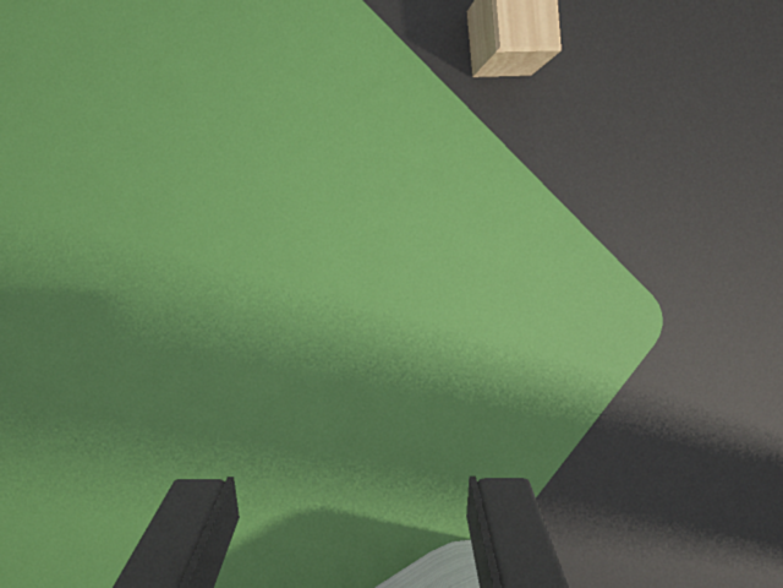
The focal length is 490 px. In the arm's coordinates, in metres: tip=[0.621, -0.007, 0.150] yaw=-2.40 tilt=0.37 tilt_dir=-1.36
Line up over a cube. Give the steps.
Cube: pixel (513, 36)
Spot straight below the gripper: (327, 403)
Error right in the picture ≈ 0.075 m
Error up in the picture ≈ 0.155 m
Picture right, in the arm's axes = (cos(yaw), sin(yaw)) = (cos(-2.40), sin(-2.40)) = (-0.737, -0.675)
Picture up, in the arm's axes = (-sin(yaw), cos(yaw)) = (0.675, -0.737)
Move = error right × picture right + error up × picture up = 0.075 × (-0.737, -0.675) + 0.155 × (0.675, -0.737) = (0.049, -0.165) m
New position = tip + move = (0.621, -0.007) + (0.049, -0.165) = (0.670, -0.172) m
Length of the move = √(0.049² + (-0.165)²) = 0.172 m
Lined up before moving (within 0.02 m)? 0.172 ≥ 0.02, so no
